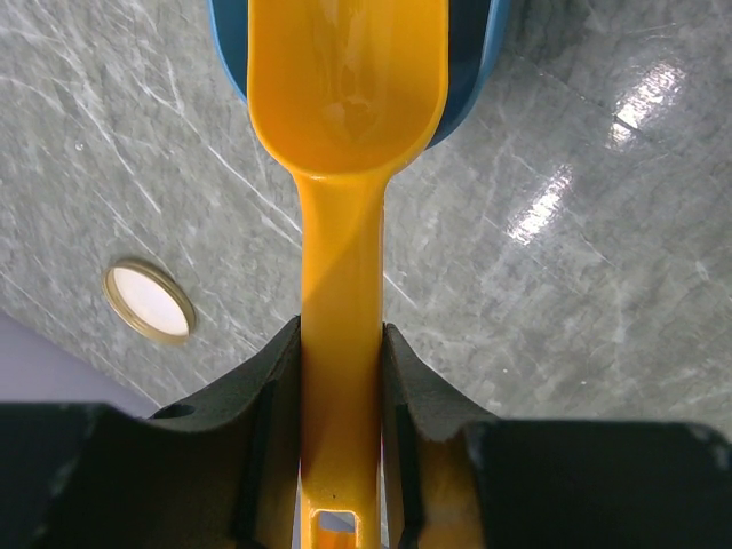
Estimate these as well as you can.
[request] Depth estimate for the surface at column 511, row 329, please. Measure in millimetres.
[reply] Somewhere near 254 mm.
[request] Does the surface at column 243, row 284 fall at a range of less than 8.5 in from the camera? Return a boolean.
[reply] False
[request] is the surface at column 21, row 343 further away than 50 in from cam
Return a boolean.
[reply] False
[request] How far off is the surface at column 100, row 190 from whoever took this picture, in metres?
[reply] Estimated at 0.315 m.
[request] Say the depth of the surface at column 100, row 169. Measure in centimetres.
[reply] It's about 30.3 cm away.
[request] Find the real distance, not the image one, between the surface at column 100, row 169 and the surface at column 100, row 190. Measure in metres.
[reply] They're about 0.019 m apart.
